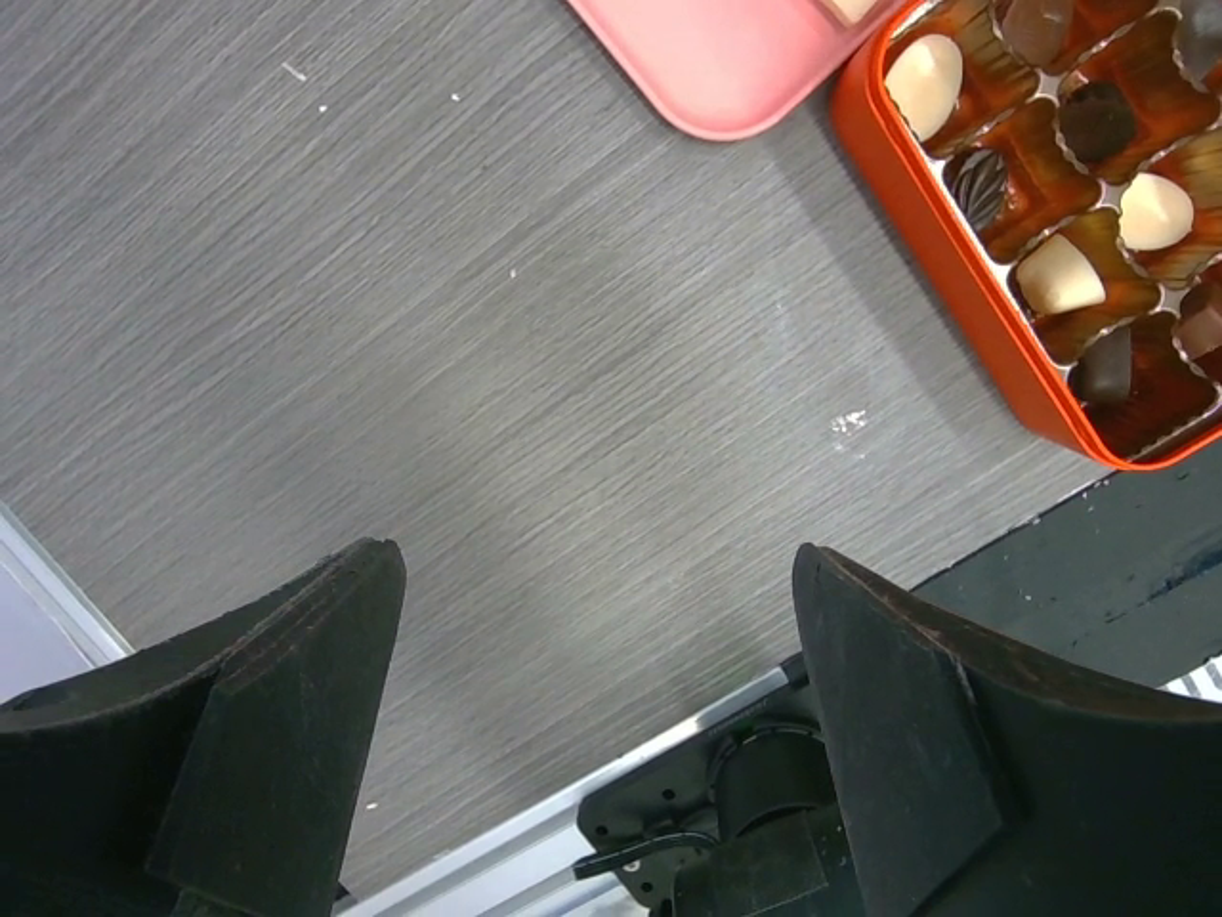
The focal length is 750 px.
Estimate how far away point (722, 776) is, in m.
0.34
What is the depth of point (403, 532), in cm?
34.9
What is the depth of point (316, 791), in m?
0.10
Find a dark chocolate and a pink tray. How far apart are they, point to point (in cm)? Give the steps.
Dark chocolate: at (1100, 381), depth ≈ 28.5 cm
Pink tray: at (722, 67), depth ≈ 29.0 cm
Gap across the image ≈ 19.0 cm
Depth gap = 29.0 - 28.5 = 0.5 cm
Total distance = √(gap across the image² + depth gap²) = √(19.0² + 0.5²) = 19.0 cm
